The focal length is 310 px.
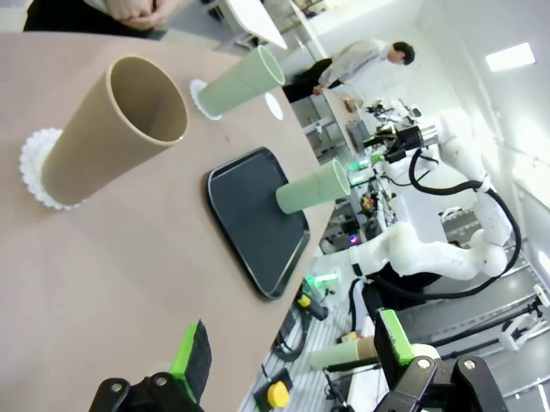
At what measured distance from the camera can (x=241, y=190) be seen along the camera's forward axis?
61.3cm

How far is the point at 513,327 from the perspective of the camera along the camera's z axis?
1.043m

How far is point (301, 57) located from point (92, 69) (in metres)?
3.791

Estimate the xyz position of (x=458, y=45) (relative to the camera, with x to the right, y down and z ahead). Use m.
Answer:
(2.360, -2.123, 3.119)

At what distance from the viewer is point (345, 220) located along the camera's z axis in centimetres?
275.5

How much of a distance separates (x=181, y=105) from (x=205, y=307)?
28.0 cm

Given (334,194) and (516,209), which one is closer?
(334,194)

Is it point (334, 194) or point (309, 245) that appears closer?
point (334, 194)

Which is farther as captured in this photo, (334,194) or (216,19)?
(216,19)

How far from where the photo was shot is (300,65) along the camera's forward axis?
12.263ft

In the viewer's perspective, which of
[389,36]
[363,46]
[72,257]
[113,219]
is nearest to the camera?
[72,257]

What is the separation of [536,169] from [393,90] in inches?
107.71

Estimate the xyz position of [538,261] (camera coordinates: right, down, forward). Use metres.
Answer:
(3.374, 0.637, 2.933)

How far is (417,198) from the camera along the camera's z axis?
2466mm

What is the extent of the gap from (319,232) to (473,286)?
3.601m

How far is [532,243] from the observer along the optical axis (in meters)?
3.065

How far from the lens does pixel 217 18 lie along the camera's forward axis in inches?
123.20

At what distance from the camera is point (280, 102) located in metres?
1.042

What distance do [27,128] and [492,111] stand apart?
13.720 ft

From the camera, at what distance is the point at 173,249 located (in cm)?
40.7

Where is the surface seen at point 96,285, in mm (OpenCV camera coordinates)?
(-187, 78, 288)

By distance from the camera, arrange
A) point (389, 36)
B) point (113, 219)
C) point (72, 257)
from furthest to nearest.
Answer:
point (389, 36)
point (113, 219)
point (72, 257)

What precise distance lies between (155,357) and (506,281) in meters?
4.230
